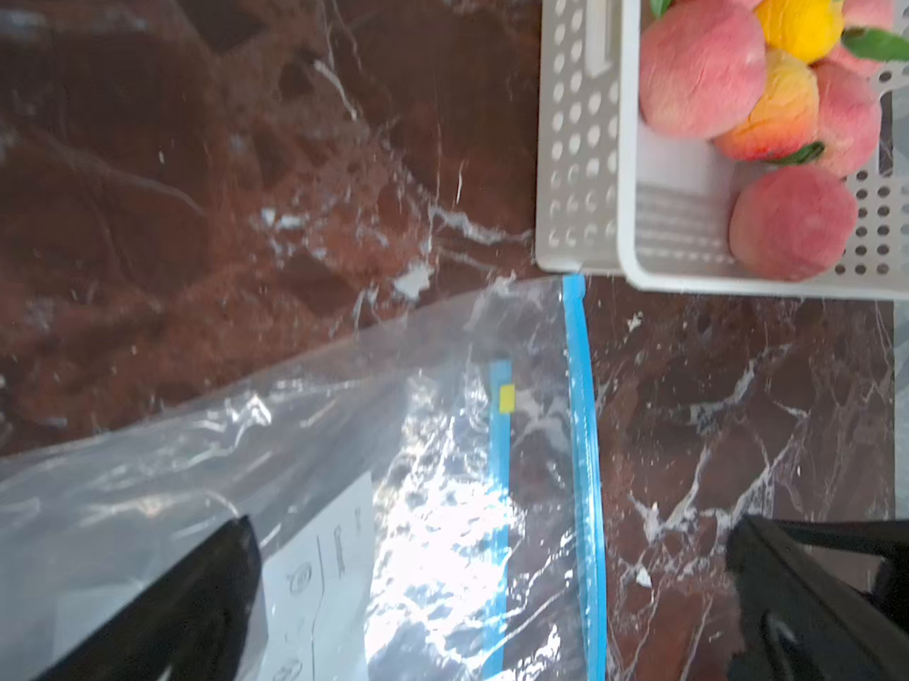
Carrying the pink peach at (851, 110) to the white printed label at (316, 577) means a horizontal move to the left in the frame.
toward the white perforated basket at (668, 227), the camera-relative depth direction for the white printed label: farther
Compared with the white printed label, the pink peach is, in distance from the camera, farther.
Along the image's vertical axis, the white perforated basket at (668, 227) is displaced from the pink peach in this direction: down.
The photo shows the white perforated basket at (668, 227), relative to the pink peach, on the left.
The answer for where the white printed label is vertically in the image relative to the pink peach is down.
